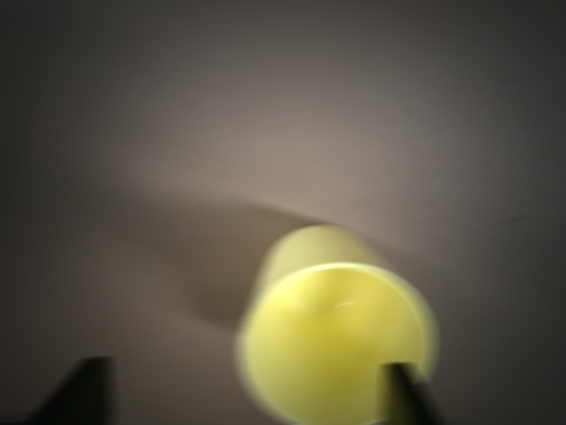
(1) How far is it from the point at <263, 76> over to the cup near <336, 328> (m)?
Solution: 0.139 meters
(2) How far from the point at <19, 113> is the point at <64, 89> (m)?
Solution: 0.027 meters
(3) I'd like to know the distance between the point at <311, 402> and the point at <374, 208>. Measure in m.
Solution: 0.106 meters
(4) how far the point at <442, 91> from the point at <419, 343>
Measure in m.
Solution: 0.128 meters
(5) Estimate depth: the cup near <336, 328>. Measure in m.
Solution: 0.265 meters
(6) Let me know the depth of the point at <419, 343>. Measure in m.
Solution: 0.202 meters
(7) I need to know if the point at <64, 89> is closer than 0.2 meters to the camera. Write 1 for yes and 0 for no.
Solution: 0
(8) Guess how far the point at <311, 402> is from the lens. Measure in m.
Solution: 0.215 meters
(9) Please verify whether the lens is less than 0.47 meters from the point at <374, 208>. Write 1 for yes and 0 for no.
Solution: 1
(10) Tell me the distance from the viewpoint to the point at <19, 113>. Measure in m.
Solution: 0.247 meters
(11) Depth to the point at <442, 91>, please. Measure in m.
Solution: 0.249 meters
